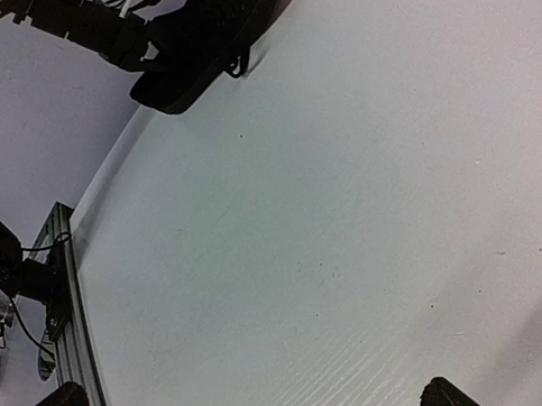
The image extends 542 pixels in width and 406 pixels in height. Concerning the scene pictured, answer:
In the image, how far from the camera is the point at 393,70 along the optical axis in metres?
0.29

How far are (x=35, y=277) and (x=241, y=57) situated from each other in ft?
1.47

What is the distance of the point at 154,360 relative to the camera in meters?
0.35

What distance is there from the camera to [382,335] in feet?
0.71

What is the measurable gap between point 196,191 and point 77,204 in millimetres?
398

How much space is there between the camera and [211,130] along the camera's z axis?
445mm

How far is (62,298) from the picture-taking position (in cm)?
52.0

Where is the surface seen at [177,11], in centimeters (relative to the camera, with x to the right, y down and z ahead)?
(-14.8, -31.0, 56.2)

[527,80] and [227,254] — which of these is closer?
[527,80]

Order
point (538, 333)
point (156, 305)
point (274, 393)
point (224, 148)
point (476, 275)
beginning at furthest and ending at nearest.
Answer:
point (224, 148) > point (156, 305) > point (274, 393) > point (476, 275) > point (538, 333)

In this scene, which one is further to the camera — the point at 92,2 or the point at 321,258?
the point at 92,2

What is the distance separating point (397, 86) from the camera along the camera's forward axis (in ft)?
0.94

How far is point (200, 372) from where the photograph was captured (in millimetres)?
301

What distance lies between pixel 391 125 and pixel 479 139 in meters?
0.07

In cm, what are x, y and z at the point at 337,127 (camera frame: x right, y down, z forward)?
(5.5, -6.2, 31.2)

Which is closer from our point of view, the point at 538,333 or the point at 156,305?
the point at 538,333

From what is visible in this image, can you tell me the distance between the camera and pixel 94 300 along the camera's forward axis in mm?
485

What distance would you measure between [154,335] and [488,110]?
0.36 metres

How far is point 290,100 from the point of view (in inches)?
14.54

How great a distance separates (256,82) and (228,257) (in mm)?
205

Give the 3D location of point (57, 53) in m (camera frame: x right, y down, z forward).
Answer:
(-0.362, -0.259, 0.560)

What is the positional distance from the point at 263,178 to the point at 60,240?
478mm

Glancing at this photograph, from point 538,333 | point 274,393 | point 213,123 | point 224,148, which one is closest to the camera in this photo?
point 538,333
